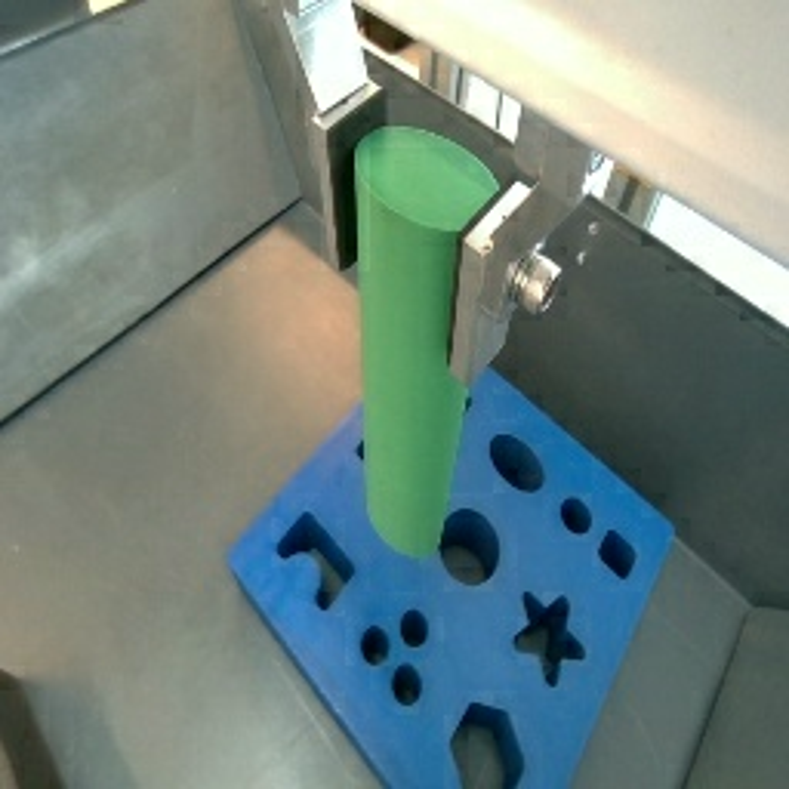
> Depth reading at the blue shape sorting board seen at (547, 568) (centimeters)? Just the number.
33.2
